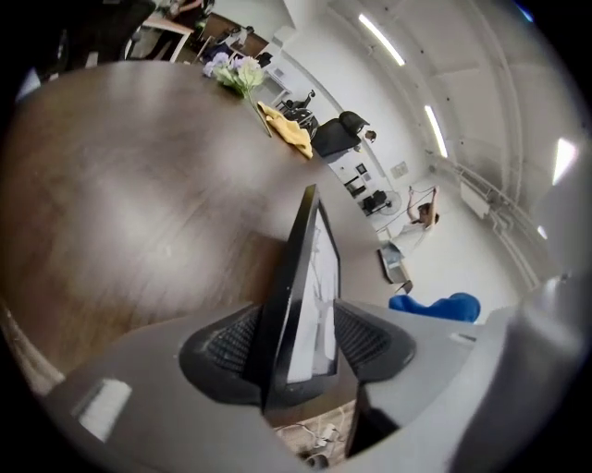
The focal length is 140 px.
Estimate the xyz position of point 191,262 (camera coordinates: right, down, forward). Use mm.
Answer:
(-83, 22, 91)

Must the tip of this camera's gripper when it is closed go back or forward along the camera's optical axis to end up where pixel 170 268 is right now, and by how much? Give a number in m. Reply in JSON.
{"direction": "back", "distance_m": 0.032}

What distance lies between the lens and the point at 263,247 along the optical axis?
151 millimetres

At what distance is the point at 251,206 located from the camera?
16.3 cm

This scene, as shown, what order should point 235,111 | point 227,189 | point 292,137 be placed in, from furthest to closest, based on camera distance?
point 292,137 → point 235,111 → point 227,189

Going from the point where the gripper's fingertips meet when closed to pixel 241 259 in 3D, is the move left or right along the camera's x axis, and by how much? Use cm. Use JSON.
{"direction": "left", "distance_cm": 6.2}

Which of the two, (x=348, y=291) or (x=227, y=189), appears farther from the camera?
(x=348, y=291)

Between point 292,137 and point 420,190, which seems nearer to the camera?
point 292,137

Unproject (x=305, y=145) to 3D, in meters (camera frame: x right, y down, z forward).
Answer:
(0.020, -0.282, 0.398)

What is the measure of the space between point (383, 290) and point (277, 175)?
0.522 m

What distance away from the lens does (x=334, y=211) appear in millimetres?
390

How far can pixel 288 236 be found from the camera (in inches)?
7.53

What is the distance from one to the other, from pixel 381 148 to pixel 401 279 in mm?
3589

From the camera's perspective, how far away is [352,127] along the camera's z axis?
0.885 metres

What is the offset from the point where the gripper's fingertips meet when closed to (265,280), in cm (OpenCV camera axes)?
(-4.2, -0.7, 2.5)

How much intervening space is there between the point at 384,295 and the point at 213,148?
61.4cm

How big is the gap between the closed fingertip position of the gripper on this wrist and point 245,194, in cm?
13.9

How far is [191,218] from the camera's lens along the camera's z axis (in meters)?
0.103

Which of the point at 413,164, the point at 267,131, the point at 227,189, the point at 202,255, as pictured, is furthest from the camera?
the point at 413,164

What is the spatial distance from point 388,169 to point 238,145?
4.941m

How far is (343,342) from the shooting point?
0.307 ft

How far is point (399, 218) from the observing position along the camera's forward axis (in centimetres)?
354.1

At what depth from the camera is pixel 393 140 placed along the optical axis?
10.156ft

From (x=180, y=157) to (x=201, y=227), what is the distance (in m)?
0.087

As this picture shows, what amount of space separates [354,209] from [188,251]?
66.8 centimetres

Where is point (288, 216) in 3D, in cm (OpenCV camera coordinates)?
(-1.7, -2.7, 21.2)

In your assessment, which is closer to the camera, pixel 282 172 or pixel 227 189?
pixel 227 189
